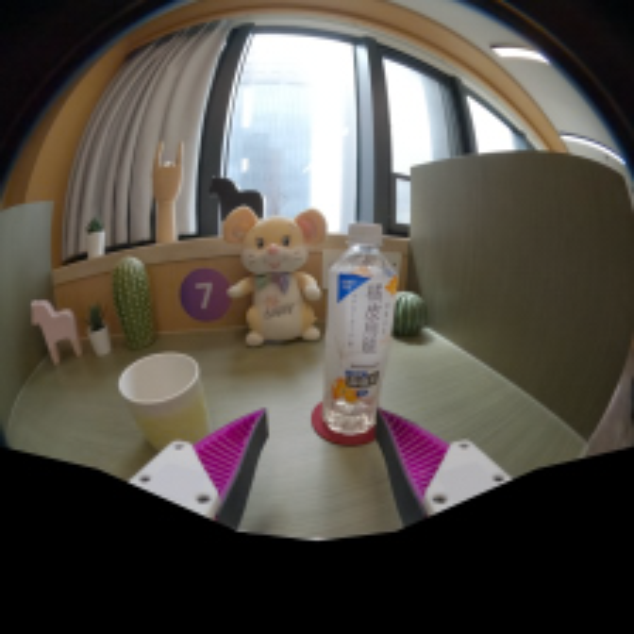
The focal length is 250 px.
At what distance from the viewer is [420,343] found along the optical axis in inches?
18.78

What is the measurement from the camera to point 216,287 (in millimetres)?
495

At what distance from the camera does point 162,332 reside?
0.491 m

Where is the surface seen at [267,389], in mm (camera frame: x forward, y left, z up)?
(334, 71, -103)

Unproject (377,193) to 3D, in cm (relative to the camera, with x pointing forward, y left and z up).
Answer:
(104.1, -28.1, 57.5)

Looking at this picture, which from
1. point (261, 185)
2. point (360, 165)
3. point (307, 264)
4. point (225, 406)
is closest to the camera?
point (225, 406)

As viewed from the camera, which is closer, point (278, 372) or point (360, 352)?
point (360, 352)

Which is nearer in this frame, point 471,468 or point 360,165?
point 471,468

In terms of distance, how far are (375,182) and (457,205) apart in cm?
73.6

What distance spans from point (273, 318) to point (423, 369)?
278 millimetres

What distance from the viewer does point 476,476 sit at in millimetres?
63

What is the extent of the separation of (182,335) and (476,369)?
59.7 centimetres

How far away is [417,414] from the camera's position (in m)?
0.280

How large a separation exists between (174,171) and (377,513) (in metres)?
0.736

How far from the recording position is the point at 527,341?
285 millimetres

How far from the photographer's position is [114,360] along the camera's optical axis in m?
0.357

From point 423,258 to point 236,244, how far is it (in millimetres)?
419

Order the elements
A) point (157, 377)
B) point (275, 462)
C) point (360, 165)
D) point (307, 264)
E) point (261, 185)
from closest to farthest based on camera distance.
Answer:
point (275, 462) → point (157, 377) → point (307, 264) → point (261, 185) → point (360, 165)

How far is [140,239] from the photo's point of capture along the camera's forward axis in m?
0.630

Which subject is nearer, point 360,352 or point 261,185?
point 360,352

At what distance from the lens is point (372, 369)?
0.226 metres

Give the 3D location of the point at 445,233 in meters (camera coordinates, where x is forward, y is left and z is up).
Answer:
(0.450, -0.268, 0.173)

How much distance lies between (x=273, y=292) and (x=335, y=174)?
37.43 inches
